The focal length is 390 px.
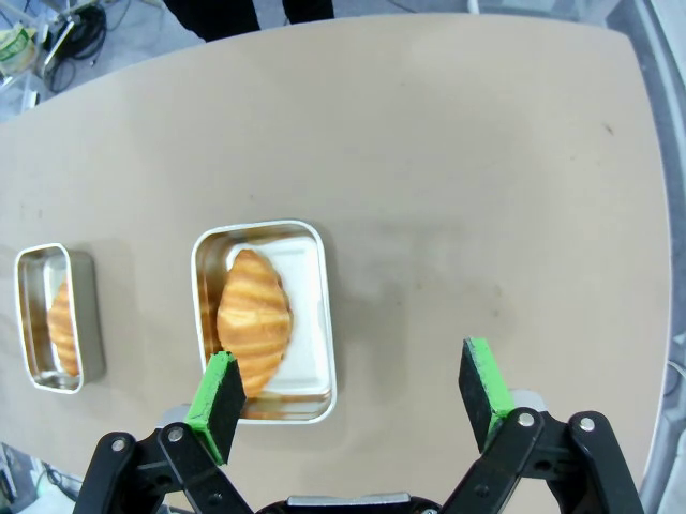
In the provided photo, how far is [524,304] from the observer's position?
0.36 metres

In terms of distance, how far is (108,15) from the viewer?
1.40 m

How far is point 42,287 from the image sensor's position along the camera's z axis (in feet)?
1.41

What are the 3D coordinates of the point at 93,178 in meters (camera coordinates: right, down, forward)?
(-0.327, -0.114, 0.427)

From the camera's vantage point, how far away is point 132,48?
54.44 inches

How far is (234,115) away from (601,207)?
1.352ft

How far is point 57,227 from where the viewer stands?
43.7cm

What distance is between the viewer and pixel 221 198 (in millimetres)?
400

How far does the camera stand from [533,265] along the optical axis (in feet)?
1.17

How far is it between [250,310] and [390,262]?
0.463 ft

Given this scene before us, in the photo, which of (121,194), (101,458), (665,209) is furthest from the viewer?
(121,194)

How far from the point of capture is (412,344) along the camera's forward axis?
37.4 cm

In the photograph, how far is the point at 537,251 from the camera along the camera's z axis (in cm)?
35.7

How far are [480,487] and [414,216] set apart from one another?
0.32 metres

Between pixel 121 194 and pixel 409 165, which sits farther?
pixel 121 194

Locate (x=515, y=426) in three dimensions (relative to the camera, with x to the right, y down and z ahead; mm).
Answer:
(42, 40, 83)

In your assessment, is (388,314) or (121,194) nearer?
(388,314)

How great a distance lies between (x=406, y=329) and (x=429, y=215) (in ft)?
0.37

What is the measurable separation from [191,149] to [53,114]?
0.29 metres

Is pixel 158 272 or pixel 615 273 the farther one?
pixel 158 272

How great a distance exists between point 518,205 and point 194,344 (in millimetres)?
375

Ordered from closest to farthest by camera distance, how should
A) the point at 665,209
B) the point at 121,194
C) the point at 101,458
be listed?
the point at 101,458 → the point at 665,209 → the point at 121,194

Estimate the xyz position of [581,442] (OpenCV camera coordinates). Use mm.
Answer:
(57, 43, 75)
